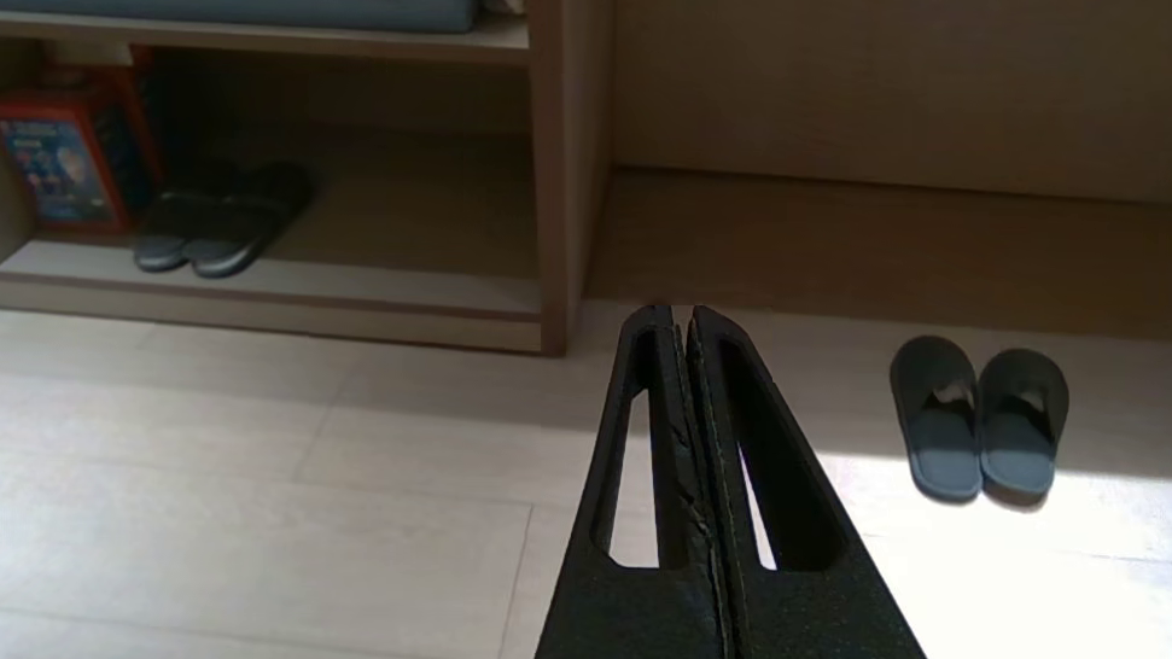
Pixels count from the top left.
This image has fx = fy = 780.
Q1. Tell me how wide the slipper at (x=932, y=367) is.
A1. 9.2 centimetres

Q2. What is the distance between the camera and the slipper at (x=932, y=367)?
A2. 102.5 centimetres

